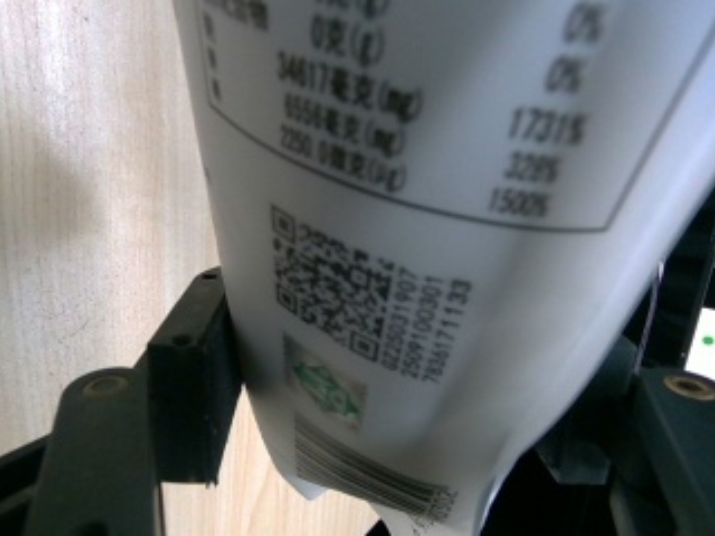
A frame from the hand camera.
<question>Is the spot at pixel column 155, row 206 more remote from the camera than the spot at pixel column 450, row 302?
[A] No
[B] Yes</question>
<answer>B</answer>
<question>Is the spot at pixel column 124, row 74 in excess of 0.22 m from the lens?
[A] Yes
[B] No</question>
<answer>B</answer>
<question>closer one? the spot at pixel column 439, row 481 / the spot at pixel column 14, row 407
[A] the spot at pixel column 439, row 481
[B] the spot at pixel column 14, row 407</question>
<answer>A</answer>
